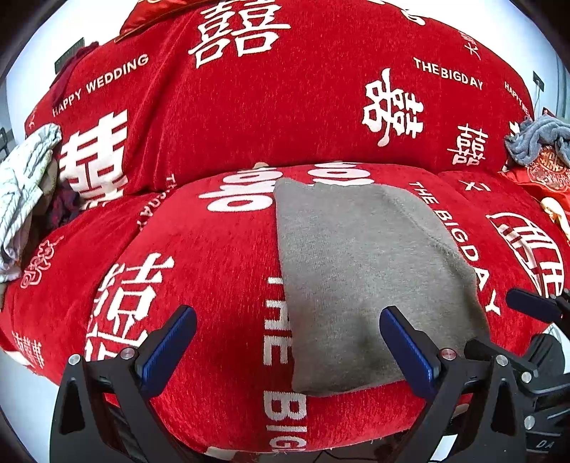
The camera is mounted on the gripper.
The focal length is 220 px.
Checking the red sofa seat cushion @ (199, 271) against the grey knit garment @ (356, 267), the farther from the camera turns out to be the red sofa seat cushion.
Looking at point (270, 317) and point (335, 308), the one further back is point (270, 317).
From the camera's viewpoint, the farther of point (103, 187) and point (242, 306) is point (103, 187).
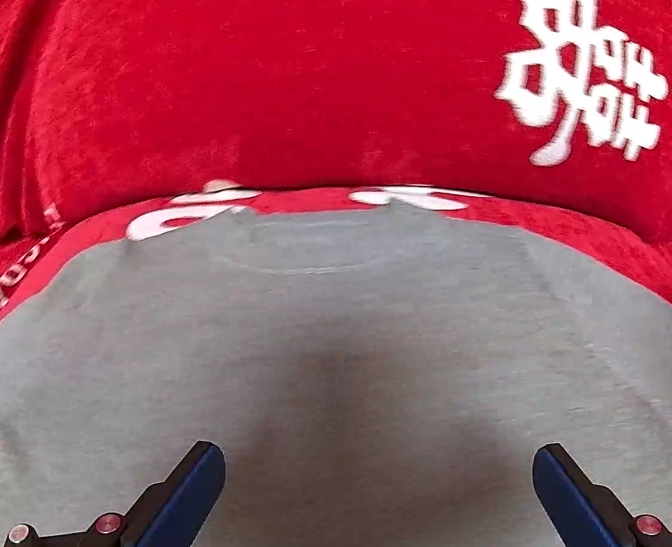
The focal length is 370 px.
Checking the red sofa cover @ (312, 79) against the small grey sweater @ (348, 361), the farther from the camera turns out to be the red sofa cover.
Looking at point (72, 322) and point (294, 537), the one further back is point (72, 322).
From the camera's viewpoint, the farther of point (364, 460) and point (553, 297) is point (553, 297).
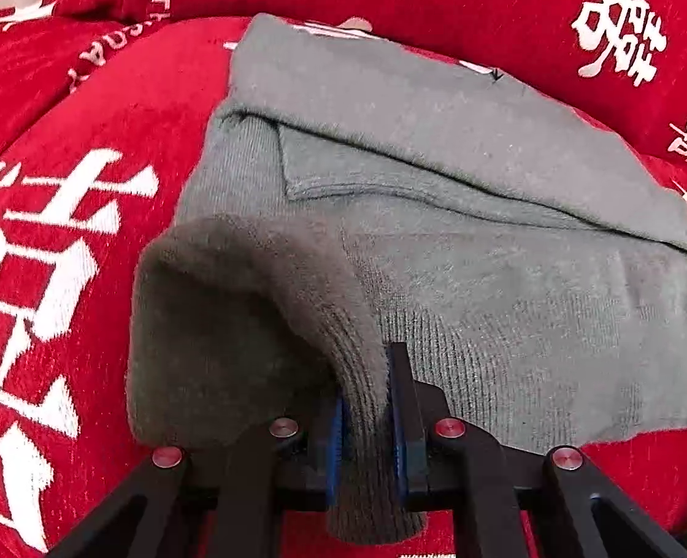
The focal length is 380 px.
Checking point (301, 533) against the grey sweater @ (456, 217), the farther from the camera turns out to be the grey sweater @ (456, 217).
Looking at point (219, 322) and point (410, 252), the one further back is point (410, 252).
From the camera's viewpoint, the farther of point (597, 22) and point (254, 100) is point (597, 22).
